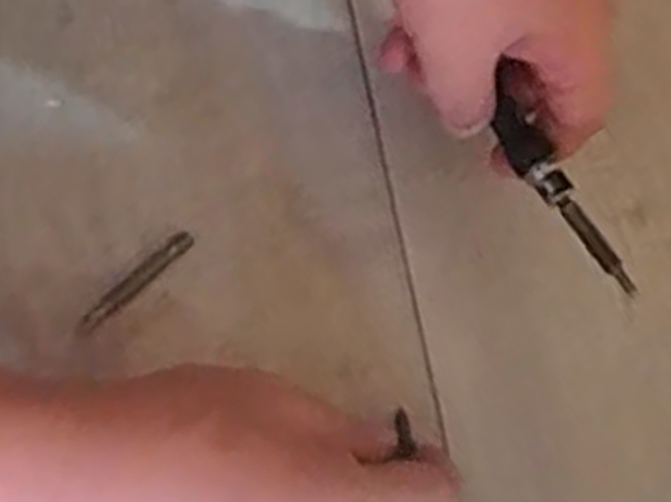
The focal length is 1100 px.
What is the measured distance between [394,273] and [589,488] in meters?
0.099

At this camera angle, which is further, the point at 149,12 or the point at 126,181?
the point at 149,12

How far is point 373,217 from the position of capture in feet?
1.346

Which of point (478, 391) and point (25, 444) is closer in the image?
point (25, 444)

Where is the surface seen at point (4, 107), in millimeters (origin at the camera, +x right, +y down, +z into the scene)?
(-125, -54, 410)

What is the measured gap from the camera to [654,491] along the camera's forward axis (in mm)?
371

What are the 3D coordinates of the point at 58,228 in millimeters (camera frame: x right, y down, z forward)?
(-98, -8, 387)

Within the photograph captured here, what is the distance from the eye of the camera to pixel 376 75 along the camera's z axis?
439mm

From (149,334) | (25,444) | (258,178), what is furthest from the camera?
(258,178)

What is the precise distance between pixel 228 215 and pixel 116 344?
6.5cm

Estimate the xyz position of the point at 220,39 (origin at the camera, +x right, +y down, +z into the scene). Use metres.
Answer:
(-0.046, -0.083, 0.440)

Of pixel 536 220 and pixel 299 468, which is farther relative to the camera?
pixel 536 220

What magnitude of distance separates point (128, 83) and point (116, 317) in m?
0.101

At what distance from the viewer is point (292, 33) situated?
1.452 feet

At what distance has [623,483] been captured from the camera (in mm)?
372

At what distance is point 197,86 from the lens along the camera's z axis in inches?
16.86

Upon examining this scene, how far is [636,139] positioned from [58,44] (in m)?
0.225

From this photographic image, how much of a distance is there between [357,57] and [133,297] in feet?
0.448

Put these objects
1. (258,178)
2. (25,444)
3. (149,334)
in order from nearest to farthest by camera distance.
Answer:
(25,444), (149,334), (258,178)

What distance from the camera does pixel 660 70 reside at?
1.493ft

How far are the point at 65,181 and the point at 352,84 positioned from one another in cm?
11.8

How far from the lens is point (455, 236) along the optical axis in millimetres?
411

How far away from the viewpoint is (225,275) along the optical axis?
0.388 m
